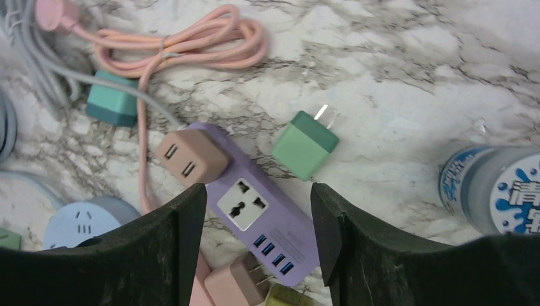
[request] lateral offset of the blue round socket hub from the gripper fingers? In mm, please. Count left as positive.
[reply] +178
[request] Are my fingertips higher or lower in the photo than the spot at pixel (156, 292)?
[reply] higher
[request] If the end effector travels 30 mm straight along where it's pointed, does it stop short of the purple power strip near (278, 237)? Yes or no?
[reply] no
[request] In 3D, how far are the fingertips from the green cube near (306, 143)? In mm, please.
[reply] 83
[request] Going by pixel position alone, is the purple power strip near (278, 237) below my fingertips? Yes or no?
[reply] yes
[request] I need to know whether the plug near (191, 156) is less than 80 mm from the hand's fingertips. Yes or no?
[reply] yes
